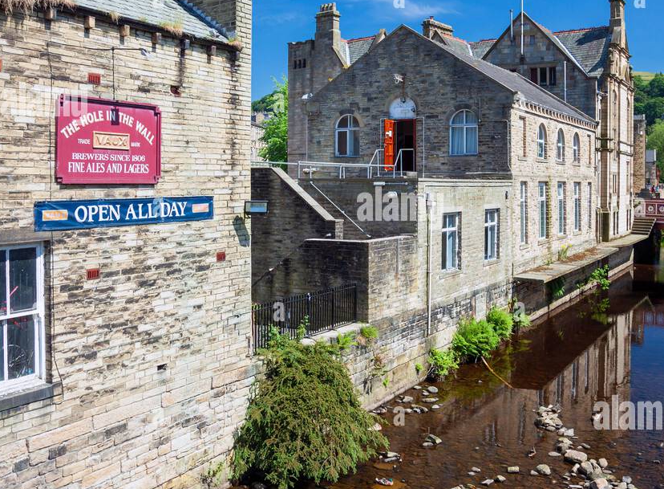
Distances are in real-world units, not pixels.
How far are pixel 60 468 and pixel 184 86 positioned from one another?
5.72 metres

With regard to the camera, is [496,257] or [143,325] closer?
[143,325]

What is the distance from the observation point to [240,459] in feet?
38.1

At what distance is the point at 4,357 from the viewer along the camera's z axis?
8.74 metres

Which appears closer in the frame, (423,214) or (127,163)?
(127,163)

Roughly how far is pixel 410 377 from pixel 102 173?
1043cm

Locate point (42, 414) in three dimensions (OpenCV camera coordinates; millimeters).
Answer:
(-3612, 2136, 8871)

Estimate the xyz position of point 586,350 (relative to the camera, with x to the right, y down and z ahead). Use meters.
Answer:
(8.41, 3.50, 21.55)

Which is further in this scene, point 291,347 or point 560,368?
point 560,368

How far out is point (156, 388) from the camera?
10369mm

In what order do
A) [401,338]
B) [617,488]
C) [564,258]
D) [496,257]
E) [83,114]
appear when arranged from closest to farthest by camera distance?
[83,114] → [617,488] → [401,338] → [496,257] → [564,258]

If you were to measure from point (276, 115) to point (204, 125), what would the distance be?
39060mm

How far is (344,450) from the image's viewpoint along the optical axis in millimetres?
11930

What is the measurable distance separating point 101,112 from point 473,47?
119 ft

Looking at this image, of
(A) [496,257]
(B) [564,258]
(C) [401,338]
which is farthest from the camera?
(B) [564,258]

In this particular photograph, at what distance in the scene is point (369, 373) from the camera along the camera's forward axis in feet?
50.8

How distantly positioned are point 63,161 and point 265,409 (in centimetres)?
520

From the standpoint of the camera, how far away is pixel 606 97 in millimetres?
35154

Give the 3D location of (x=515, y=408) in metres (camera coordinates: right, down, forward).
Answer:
(4.48, 4.00, 16.09)

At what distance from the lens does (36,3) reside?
877 cm

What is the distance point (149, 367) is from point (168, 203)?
2444 millimetres

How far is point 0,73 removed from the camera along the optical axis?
8.50 m

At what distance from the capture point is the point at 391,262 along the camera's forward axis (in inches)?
656
